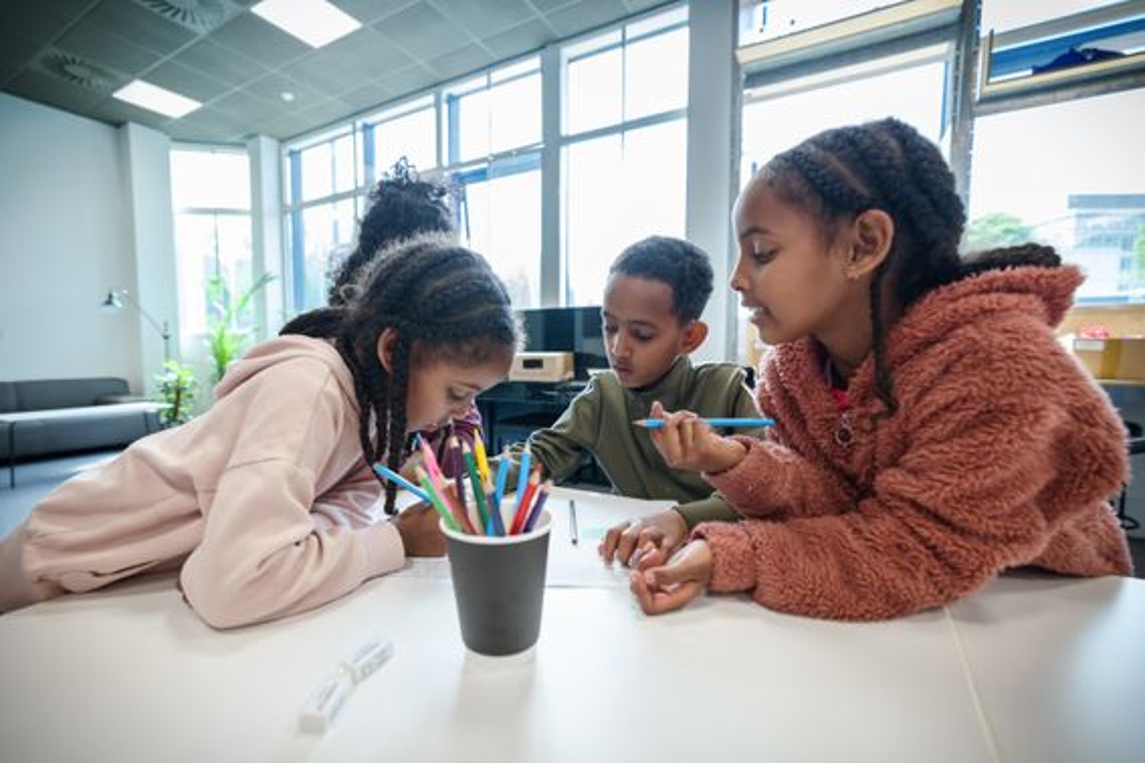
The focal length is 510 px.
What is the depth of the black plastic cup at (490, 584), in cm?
39.1
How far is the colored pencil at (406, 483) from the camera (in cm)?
49.7
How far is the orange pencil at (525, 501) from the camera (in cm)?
42.7
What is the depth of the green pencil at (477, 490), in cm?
39.9
